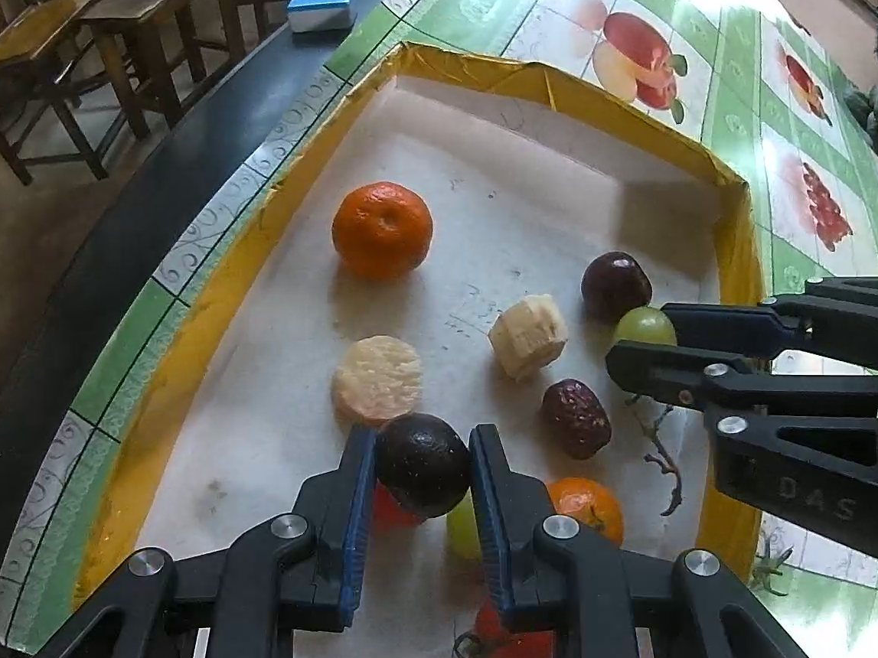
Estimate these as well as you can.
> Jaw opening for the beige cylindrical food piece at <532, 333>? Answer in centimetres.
2.7 cm.
